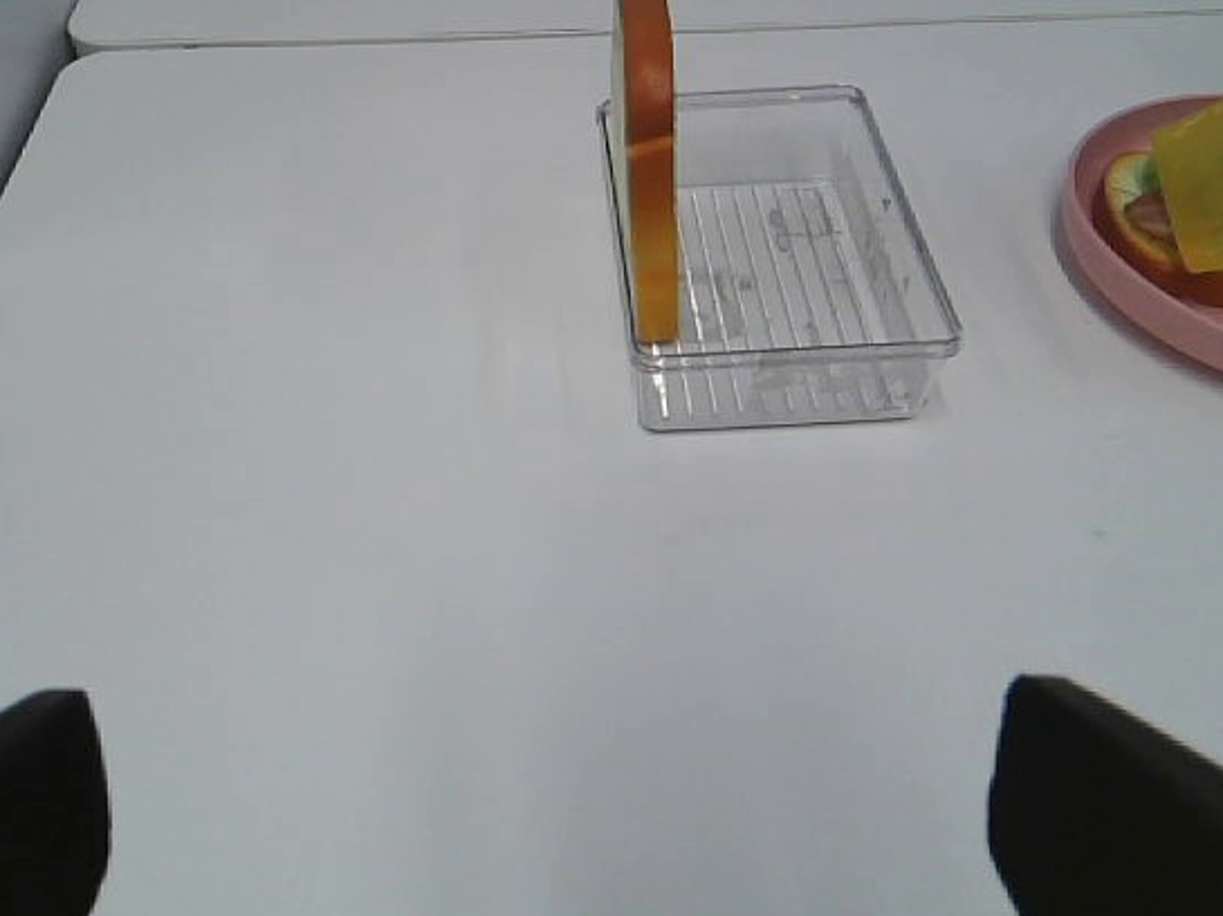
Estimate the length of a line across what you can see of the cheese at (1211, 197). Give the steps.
Real size ≈ 7.7 cm
Edge pixels: (1211, 106), (1211, 270)
Size in the image = 270 − 106 = 164 px
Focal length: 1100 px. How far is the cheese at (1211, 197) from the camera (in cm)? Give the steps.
Depth = focal length × real size / size in the image = 1100 × 7.7 / 164 = 51.6 cm
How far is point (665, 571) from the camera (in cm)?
43.2
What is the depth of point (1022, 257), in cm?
55.1
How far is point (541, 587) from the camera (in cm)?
42.8
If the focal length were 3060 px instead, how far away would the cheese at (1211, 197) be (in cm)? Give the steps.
Depth = focal length × real size / size in the image = 3060 × 7.7 / 164 = 143.7 cm
